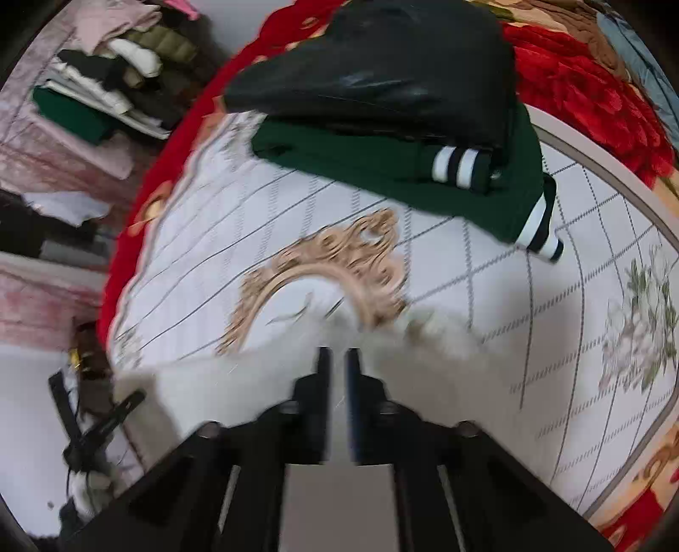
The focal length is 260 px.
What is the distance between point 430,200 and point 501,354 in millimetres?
143

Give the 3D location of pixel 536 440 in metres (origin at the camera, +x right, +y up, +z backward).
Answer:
(0.156, -0.120, -0.132)

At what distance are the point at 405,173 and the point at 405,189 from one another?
15mm

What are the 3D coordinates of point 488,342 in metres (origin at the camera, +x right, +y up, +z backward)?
(0.114, -0.042, -0.171)

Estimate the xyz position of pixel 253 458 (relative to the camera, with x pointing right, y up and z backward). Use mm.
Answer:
(-21, -44, -54)

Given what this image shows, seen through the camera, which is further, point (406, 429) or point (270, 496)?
point (406, 429)

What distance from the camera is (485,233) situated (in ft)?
0.617

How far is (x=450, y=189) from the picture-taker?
0.674ft

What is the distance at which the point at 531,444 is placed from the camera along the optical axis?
5.19 inches

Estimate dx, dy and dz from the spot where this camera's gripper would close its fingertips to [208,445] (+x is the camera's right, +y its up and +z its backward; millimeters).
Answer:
(-37, -8, 72)

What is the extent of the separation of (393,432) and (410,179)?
0.216 m

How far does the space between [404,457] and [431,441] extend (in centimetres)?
1.0

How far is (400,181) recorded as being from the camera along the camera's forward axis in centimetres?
22.9

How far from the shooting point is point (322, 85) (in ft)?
0.607

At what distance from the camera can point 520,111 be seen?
0.179 meters

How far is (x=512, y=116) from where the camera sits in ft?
0.585

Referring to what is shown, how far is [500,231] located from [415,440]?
0.186m

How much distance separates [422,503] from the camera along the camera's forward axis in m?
0.040

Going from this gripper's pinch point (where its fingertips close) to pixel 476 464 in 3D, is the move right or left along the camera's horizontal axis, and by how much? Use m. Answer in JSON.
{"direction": "right", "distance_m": 0.035}

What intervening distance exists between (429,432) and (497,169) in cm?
22.2

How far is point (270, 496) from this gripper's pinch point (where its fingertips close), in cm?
8.9

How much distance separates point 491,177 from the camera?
0.186 meters
